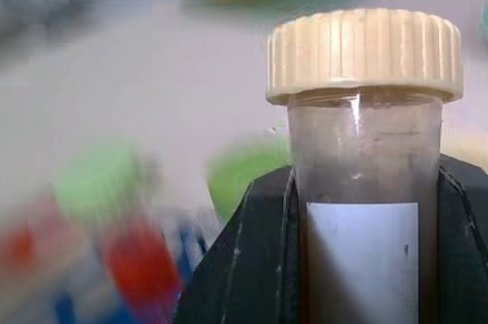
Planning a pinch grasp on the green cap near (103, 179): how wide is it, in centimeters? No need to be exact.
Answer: 4
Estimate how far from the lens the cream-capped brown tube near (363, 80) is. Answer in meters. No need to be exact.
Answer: 0.07
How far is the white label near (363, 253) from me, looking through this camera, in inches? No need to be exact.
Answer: 3
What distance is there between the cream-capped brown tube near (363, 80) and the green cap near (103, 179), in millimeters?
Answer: 151
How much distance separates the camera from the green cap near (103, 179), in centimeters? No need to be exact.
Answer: 20
